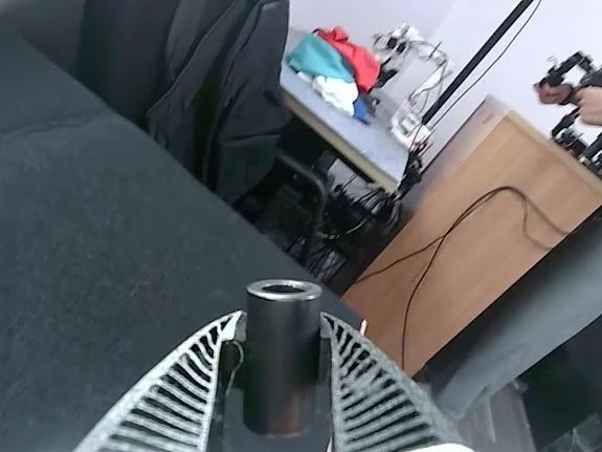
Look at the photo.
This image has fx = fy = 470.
Q: The dark sleeve: how long?
A: 1.6 in
Q: How wide is the dark sleeve from the gripper's point of view?
A: 0.8 in
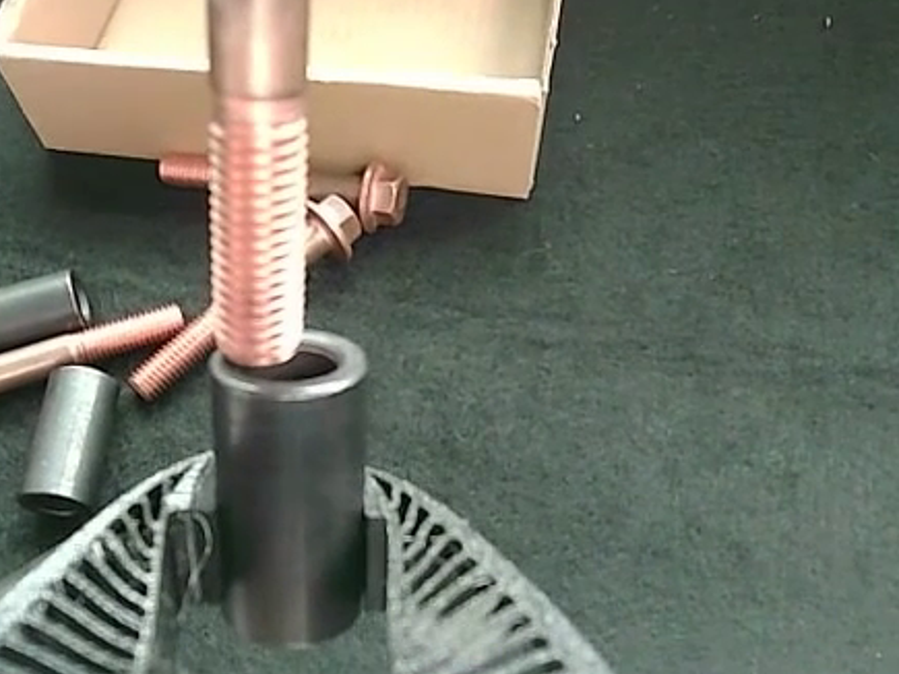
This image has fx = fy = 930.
Q: The upright sleeve: how long?
A: 1.5 in
Q: How wide is the upright sleeve from the gripper's point of view?
A: 0.7 in
